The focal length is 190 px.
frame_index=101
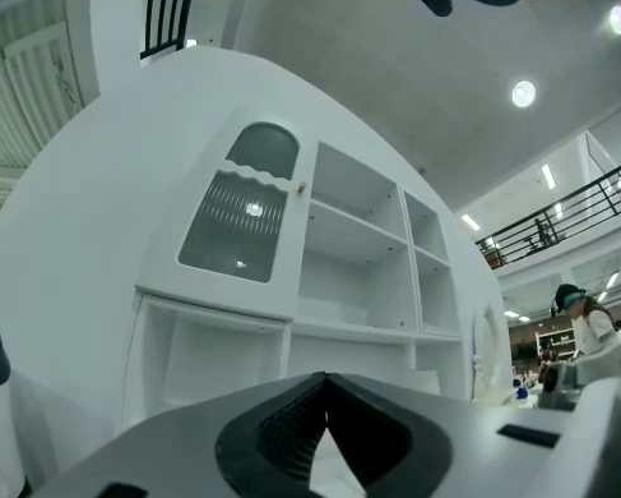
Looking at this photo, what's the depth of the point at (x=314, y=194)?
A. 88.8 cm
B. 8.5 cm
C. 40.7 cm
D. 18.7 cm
A.
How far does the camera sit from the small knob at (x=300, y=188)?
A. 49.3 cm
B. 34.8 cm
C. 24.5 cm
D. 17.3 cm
A.
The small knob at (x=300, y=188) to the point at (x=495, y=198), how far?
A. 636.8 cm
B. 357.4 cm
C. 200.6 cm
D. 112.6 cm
A.
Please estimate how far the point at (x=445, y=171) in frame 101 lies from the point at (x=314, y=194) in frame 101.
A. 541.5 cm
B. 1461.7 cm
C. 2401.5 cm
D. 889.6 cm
A.
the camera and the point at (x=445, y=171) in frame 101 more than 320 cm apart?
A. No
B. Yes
B.
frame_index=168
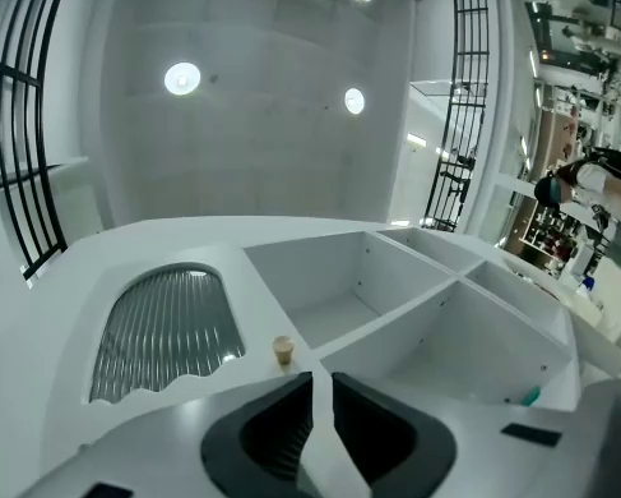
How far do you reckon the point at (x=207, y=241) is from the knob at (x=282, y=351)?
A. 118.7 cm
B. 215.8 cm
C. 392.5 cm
A.
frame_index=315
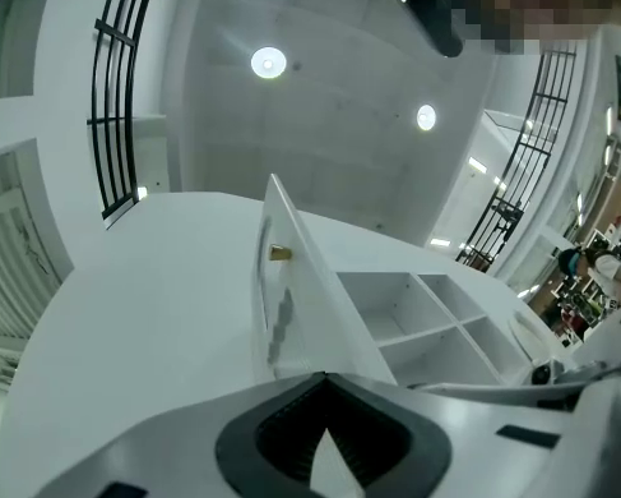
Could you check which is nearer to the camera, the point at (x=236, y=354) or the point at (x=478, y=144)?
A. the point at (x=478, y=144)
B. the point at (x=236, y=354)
B.
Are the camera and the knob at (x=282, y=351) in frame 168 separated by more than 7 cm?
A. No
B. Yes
B.
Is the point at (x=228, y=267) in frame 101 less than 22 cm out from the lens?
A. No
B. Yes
A.
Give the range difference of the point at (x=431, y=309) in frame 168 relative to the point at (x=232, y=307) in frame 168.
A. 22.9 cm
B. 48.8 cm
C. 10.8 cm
C.
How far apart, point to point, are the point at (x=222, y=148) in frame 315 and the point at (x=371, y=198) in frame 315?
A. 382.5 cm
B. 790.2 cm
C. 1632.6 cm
A.
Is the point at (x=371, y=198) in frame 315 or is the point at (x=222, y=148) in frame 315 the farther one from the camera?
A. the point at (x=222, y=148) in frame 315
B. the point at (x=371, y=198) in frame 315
B.
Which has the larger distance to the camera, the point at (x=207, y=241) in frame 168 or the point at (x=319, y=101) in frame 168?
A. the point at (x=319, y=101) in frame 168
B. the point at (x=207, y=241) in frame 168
A.
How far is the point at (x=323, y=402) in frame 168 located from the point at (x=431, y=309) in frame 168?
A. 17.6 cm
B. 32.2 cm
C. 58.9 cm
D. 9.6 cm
B.
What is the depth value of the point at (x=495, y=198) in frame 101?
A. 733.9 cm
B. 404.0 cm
B.
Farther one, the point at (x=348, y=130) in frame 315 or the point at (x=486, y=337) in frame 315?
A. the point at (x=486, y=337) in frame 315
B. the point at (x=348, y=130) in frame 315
B.
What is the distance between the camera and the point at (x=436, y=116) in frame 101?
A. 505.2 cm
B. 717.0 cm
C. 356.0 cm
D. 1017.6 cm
C.
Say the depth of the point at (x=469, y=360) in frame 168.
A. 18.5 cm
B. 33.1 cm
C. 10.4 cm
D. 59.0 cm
B.
